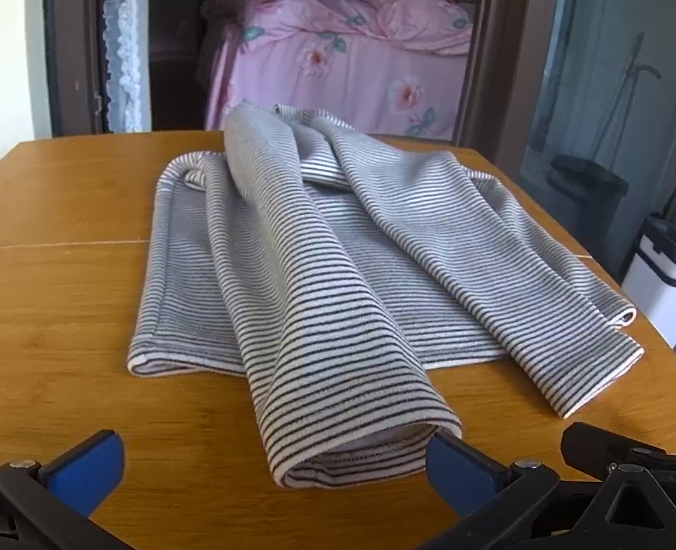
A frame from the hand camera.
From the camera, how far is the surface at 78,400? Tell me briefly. Close to 7.3 in.
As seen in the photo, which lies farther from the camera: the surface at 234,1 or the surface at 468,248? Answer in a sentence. The surface at 234,1, it's more distant.
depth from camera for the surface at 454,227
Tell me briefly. Approximately 14.0 in.
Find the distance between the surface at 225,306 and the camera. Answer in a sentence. The surface at 225,306 sits about 9.6 in away.
